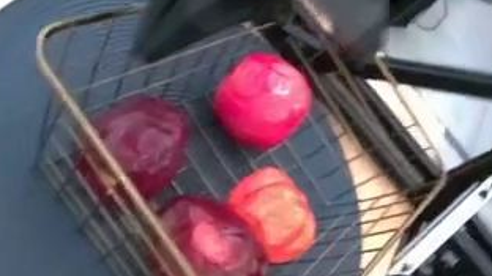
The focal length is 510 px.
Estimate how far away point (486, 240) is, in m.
0.67
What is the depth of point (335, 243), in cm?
50.8
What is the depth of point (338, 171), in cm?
54.9
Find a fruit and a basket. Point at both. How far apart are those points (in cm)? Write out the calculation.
Fruit: at (265, 95), depth ≈ 42.5 cm
Basket: at (363, 208), depth ≈ 55.6 cm
Offset in the image plane ≈ 13.6 cm
Depth offset = 55.6 − 42.5 = 13.1 cm
Straight-line distance = √(offset in the image plane² + depth offset²) = √(13.6² + 13.1²) = 18.9 cm
